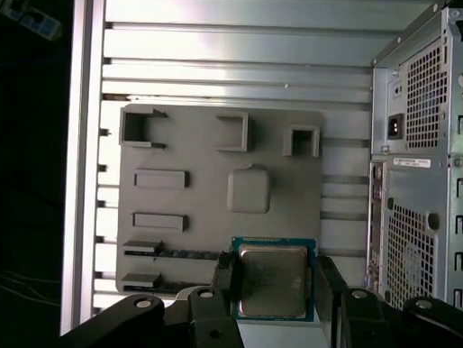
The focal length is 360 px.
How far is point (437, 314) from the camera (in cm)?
10.1
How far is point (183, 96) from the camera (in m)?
0.39
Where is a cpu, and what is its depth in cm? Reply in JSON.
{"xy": [271, 279], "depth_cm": 15.7}
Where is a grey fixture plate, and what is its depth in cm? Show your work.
Pixel: (218, 194)
Edges: (118, 198), (320, 204)
Apparent size = √((320 - 118)² + (204 - 198)²) = 202 px
Actual size ≈ 21.9 cm
Depth = focal length × actual size / apparent size = 360 × 21.9 / 202 = 39.0 cm
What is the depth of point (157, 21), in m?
0.39
